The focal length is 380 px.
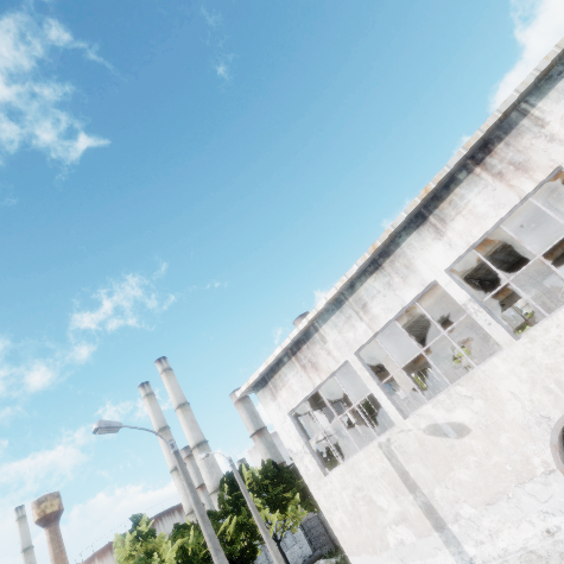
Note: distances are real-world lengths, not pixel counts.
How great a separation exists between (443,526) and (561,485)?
3.50 metres

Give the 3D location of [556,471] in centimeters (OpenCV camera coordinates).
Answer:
(678, 474, 995)

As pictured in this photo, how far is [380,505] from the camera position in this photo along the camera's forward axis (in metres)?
12.8

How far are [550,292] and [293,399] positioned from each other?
19.8 meters

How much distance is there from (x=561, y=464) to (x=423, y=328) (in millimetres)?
18565

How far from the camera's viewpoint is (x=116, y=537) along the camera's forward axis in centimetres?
2397

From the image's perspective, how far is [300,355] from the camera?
49.4 ft

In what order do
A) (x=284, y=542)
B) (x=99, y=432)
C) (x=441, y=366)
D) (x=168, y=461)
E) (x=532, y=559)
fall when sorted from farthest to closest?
(x=168, y=461)
(x=284, y=542)
(x=441, y=366)
(x=99, y=432)
(x=532, y=559)

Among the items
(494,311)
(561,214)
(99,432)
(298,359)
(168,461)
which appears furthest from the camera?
(168,461)

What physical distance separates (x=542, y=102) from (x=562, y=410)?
779 centimetres

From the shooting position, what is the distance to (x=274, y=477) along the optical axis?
31.2 meters

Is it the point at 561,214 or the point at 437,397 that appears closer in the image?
the point at 437,397

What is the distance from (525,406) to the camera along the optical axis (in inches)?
409

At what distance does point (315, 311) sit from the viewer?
1414cm

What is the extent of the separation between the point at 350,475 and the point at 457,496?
350cm

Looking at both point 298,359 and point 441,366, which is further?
point 441,366

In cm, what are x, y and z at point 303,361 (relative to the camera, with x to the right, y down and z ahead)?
(80, 314, 1497)

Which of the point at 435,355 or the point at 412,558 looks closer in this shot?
the point at 412,558

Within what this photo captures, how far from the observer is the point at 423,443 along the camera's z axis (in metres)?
12.0

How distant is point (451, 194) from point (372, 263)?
10.4 ft

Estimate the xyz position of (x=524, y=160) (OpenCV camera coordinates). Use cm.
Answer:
(633, -317, 1054)

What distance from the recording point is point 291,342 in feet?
49.3

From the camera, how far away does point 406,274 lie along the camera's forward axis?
12452mm
